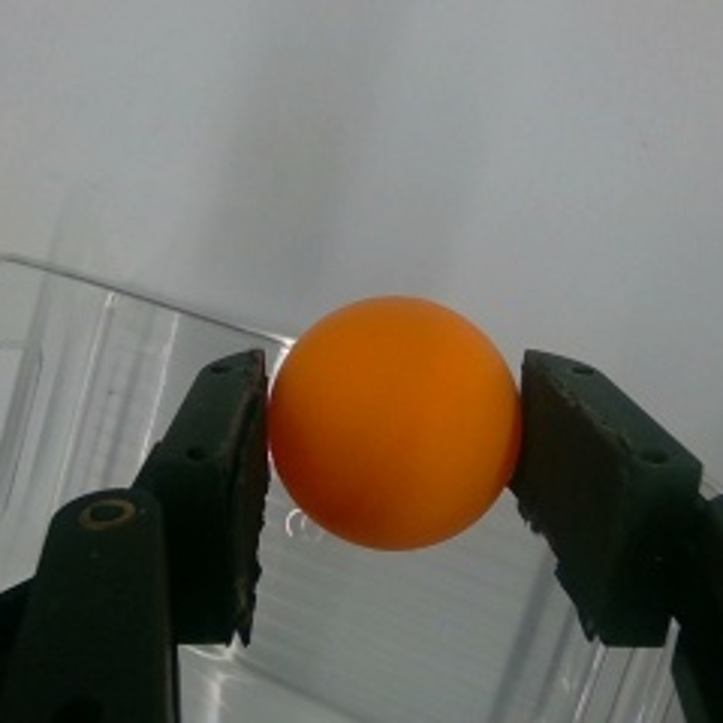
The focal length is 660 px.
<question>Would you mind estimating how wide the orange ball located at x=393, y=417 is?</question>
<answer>4 cm</answer>
